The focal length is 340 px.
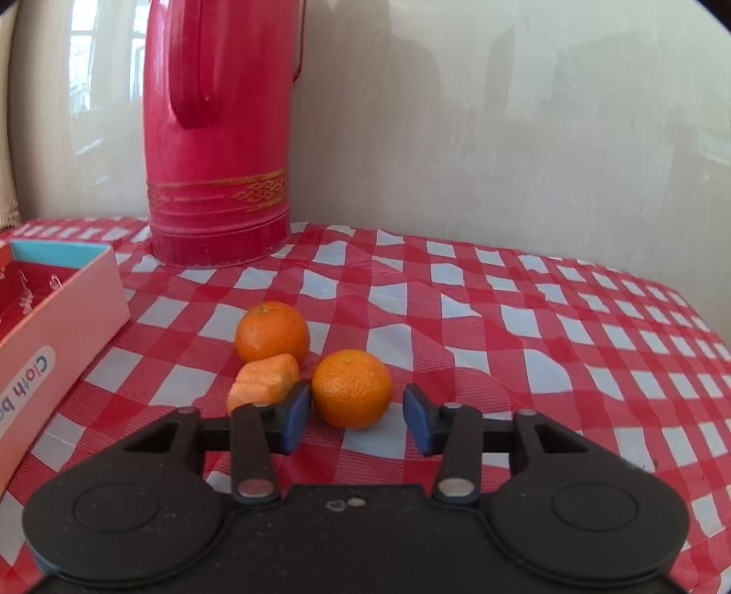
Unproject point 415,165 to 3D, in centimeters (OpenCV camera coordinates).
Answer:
(6.6, -16.6, 36.2)

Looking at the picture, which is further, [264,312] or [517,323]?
[517,323]

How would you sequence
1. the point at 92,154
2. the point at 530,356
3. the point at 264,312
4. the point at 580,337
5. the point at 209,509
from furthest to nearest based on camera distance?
the point at 92,154, the point at 580,337, the point at 530,356, the point at 264,312, the point at 209,509

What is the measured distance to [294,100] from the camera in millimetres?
332

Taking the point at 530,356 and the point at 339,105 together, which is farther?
the point at 339,105

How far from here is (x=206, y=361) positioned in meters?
0.188

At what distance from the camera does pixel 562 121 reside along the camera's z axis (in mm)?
305

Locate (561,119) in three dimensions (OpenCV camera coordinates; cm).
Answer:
(24.3, -22.7, 30.5)

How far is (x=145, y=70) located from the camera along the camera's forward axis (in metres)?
0.201

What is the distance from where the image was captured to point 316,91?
325 mm

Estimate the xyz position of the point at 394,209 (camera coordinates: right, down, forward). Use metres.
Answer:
(0.045, -0.120, 0.392)

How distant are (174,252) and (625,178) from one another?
0.538 metres

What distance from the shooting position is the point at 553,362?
204mm

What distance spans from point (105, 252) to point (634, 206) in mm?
579

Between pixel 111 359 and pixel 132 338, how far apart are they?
2.3cm

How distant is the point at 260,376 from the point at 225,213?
0.176m

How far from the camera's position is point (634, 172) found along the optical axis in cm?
31.5

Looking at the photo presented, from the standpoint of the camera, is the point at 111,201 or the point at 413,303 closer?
the point at 413,303

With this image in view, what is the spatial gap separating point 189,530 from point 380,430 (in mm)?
126

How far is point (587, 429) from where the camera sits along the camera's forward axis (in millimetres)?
158

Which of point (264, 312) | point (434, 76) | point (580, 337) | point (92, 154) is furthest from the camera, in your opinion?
point (92, 154)

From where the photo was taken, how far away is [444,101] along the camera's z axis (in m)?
0.319

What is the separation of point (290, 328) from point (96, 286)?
0.131 m
